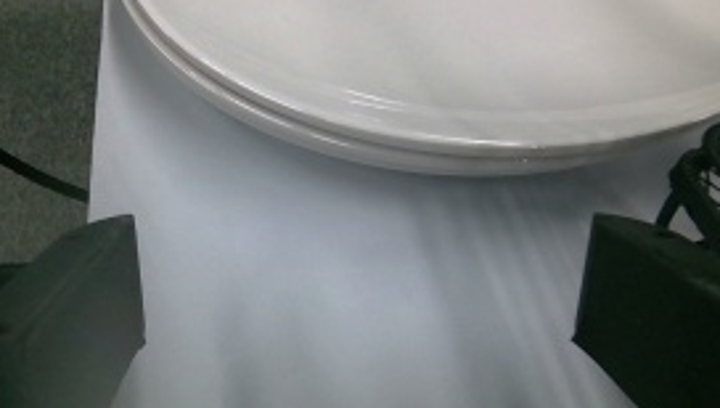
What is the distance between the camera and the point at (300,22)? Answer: About 6.8 inches
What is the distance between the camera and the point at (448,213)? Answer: About 5.7 inches
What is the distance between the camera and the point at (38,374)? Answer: About 2.5 inches
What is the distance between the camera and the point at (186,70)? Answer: About 5.5 inches
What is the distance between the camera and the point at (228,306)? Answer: About 5.1 inches
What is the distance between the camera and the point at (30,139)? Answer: About 38.1 inches
